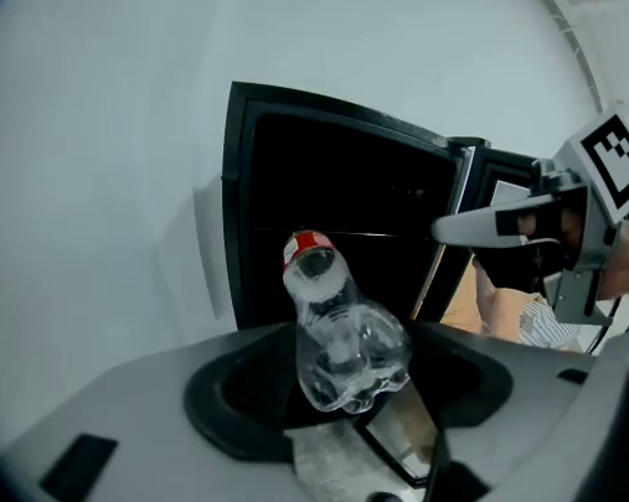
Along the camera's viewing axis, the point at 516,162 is 15 centimeters out.
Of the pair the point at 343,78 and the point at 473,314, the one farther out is the point at 473,314.
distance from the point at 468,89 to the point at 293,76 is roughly 73 centimeters
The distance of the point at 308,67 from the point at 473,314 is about 110 centimeters.
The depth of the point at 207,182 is 50 centimeters.
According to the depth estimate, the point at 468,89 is 45 centimeters from the camera.
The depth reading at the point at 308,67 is 40 centimeters.
